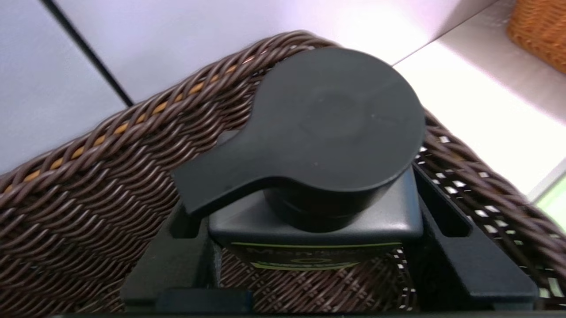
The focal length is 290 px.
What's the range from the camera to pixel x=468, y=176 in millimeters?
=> 124 millimeters.
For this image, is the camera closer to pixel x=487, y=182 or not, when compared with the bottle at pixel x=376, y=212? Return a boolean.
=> False
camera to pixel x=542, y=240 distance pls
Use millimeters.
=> 110 millimeters.
